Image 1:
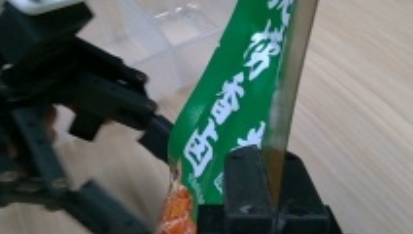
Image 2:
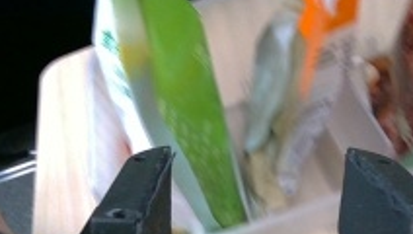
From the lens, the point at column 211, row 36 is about 0.294 meters away.
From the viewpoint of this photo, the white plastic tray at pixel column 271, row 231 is 0.226 meters away.
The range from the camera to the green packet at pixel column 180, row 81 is 0.195 meters.
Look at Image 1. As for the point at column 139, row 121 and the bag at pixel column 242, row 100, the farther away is the point at column 139, row 121.
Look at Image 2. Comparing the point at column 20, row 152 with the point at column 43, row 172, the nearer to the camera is the point at column 43, row 172.
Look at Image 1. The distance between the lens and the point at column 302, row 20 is 0.087 meters.
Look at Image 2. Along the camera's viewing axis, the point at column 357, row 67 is 0.331 meters out.
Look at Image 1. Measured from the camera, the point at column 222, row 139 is 0.157 meters away.
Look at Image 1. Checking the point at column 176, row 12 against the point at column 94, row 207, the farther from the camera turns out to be the point at column 176, row 12.
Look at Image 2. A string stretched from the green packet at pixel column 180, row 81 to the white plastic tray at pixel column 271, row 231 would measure 0.097 meters.
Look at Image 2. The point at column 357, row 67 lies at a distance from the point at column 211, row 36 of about 0.121 meters.
